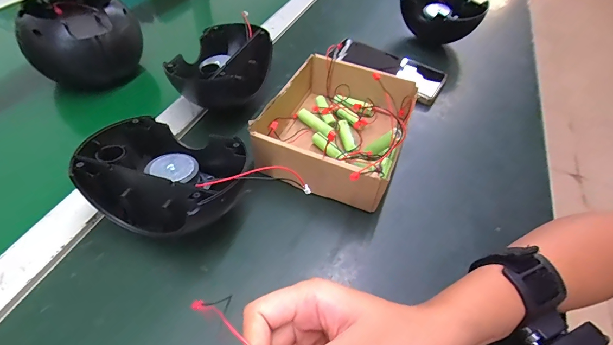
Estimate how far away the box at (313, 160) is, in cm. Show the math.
Opposite edges: (249, 121), (394, 170)
True span ≈ 16.9 cm
Span in pixels = √((394 - 249)² + (170 - 121)²) = 153 px
Focal length ≈ 350 px
Distance from the camera = focal length × true span / span in pixels = 350 × 16.9 / 153 = 38.7 cm
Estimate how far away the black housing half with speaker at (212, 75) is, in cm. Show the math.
Opposite edges: (163, 64), (270, 64)
True span ≈ 13.1 cm
Span in pixels = 270 - 163 = 107 px
Distance from the camera = focal length × true span / span in pixels = 350 × 13.1 / 107 = 42.9 cm
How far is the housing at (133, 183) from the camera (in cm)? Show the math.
Opposite edges: (72, 155), (239, 194)
True span ≈ 15.3 cm
Span in pixels = √((239 - 72)² + (194 - 155)²) = 171 px
Distance from the camera = focal length × true span / span in pixels = 350 × 15.3 / 171 = 31.3 cm
